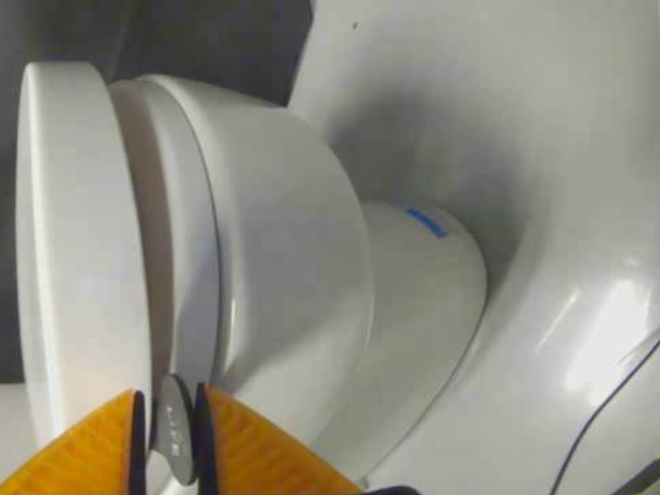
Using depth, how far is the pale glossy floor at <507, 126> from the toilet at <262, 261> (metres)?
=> My estimate is 0.457 m.
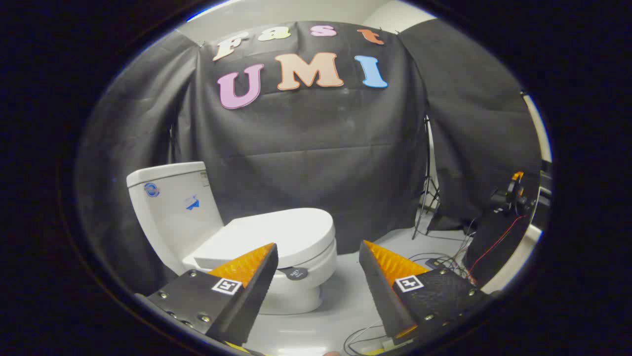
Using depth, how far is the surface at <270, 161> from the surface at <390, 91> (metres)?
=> My estimate is 0.876 m.
